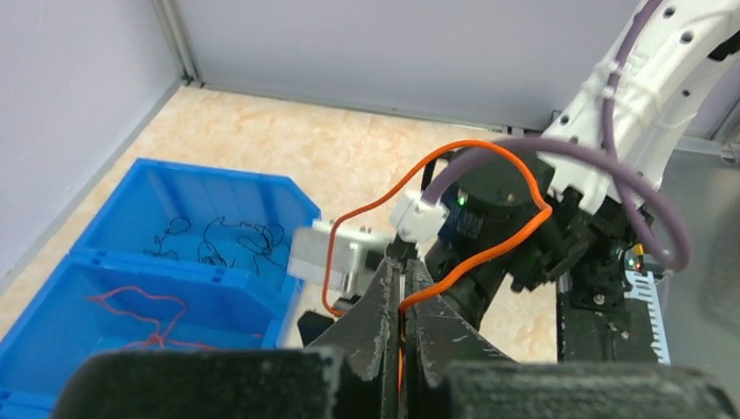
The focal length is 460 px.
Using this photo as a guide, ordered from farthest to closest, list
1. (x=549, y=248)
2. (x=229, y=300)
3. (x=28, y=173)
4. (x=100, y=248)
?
(x=28, y=173), (x=100, y=248), (x=229, y=300), (x=549, y=248)

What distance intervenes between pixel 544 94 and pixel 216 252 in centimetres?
61.4

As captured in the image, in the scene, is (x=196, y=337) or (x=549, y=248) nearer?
(x=549, y=248)

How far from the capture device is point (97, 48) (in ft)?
2.438

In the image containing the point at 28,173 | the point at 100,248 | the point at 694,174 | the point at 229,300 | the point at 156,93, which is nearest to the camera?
the point at 229,300

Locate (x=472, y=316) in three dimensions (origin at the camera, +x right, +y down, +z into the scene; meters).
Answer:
(0.067, 0.069, 0.294)

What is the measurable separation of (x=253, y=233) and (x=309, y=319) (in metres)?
0.422

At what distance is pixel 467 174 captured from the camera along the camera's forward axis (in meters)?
0.260

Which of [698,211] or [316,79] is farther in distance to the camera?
[316,79]

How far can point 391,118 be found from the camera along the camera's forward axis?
839 millimetres

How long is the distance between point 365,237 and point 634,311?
0.508 m

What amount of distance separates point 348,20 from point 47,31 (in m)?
0.437

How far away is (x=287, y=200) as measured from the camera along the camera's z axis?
0.605 m

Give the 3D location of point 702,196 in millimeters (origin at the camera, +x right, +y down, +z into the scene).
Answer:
(536, -22, 699)

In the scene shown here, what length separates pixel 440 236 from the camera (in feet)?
0.956

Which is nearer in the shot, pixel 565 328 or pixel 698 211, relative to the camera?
pixel 565 328

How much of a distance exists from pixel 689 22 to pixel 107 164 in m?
0.812

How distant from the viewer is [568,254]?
1.074 feet

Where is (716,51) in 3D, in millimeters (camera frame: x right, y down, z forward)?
(272, -124, 339)

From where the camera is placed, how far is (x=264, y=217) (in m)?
0.645

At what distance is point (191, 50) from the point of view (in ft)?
3.052

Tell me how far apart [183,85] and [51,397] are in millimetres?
672

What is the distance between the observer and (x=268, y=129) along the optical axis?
2.699 ft
